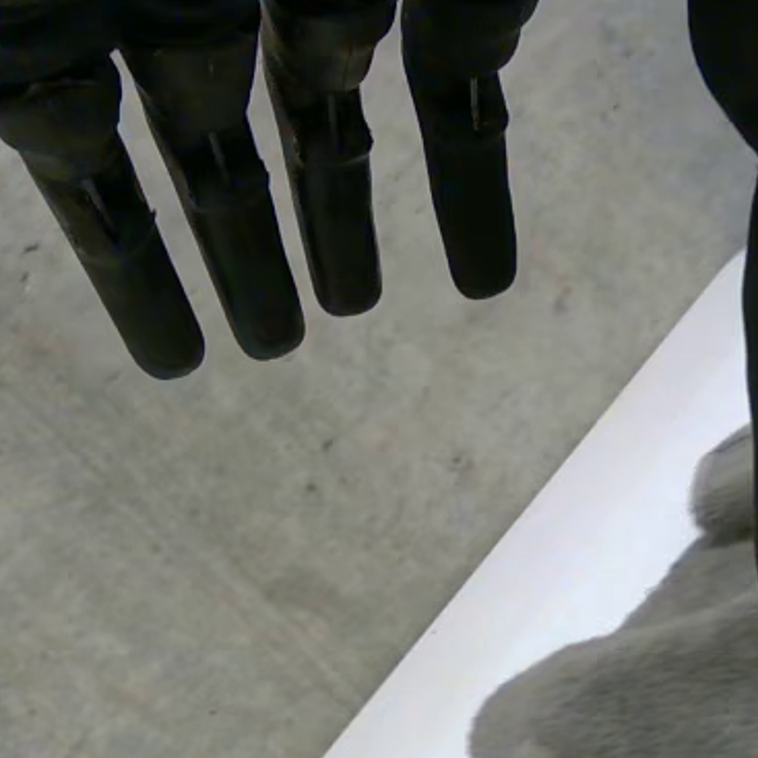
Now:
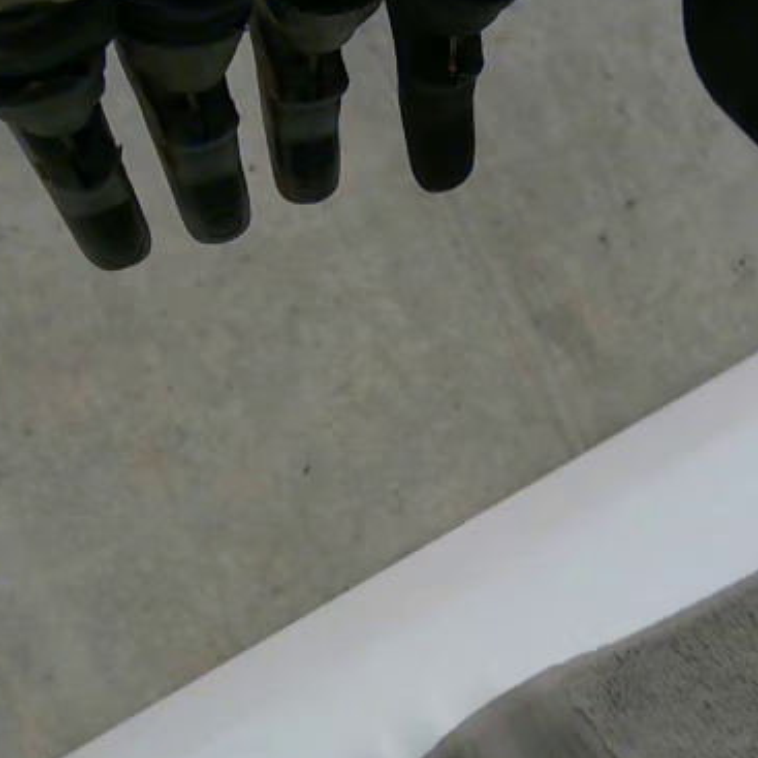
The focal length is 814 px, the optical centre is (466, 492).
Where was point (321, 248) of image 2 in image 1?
[5, 610]
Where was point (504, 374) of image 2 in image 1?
[254, 660]
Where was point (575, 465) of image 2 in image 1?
[357, 725]
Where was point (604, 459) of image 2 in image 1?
[382, 714]
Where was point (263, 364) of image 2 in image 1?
out of view
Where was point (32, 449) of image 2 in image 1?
out of view
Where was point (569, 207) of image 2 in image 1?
[266, 470]
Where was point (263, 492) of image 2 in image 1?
out of view
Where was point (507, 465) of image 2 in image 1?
[287, 751]
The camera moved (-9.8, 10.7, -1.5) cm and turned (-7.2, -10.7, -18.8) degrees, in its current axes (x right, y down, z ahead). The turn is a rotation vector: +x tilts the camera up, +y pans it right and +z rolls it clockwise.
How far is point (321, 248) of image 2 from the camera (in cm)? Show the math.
Match in image 1: (5, 610)
Lens distortion: small
With the camera's turn undone = (5, 610) rotated by (7.2, 10.7, 18.8) degrees = (190, 385)
Parallax in y = 385 - 248 = 137 px
Pixels from centre = 385 - 492 = -107 px
Depth = (focal length * move down - pixels from centre * move ahead) / parallax = (814 * 10.7 - (-107) * (-1.5)) / 137 = (8709.8 - 160.5) / 137 = 8549.3 / 137 = 62.4 cm
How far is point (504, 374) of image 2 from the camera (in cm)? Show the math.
Match in image 1: (254, 660)
Lens distortion: small
With the camera's turn undone = (254, 660) rotated by (7.2, 10.7, 18.8) degrees = (386, 504)
Parallax in y = 504 - 374 = 130 px
Pixels from centre = 504 - 492 = 12 px
Depth = (focal length * move down - pixels from centre * move ahead) / parallax = (814 * 10.7 - 12 * (-1.5)) / 130 = (8709.8 - (-18)) / 130 = 8727.8 / 130 = 67.1 cm
